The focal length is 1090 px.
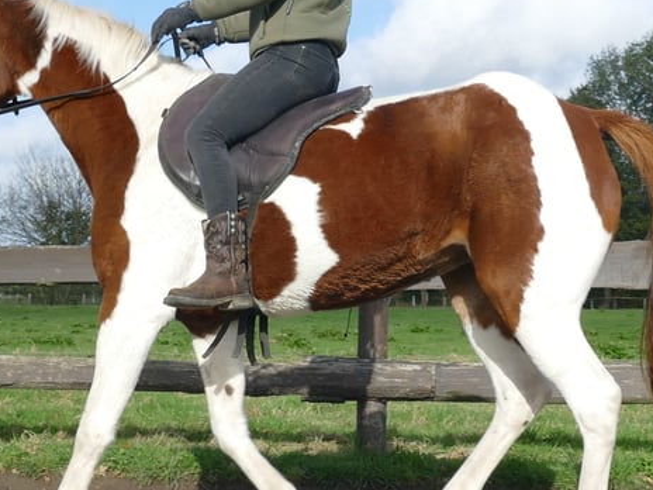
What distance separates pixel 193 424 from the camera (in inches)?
348

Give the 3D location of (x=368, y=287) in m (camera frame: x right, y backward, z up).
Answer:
(0.20, -5.15, -0.20)

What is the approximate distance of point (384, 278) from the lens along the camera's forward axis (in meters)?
5.13

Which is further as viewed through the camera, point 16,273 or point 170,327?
point 170,327

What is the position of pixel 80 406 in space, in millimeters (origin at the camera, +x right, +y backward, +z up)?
(-2312, -10182, -1517)

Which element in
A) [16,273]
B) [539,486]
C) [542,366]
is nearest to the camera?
[542,366]

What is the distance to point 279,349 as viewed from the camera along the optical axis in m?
16.4

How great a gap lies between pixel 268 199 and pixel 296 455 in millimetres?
2510

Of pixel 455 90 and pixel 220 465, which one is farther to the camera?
pixel 220 465

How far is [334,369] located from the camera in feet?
23.1

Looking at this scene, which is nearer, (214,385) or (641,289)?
(214,385)

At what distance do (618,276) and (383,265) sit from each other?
2785 mm

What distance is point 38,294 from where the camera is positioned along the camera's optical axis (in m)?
44.8

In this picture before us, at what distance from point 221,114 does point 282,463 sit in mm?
2604

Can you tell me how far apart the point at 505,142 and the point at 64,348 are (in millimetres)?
12843

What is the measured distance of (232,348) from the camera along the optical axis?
5.37 metres

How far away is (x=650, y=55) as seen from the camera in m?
64.4

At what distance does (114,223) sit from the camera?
5056 mm

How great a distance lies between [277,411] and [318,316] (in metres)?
16.0

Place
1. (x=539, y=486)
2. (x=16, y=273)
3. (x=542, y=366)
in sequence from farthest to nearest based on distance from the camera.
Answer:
(x=16, y=273)
(x=539, y=486)
(x=542, y=366)

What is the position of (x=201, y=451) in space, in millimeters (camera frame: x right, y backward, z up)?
(-794, -6901, -1314)

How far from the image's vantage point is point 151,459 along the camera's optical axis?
21.7 ft

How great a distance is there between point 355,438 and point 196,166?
3.52 meters
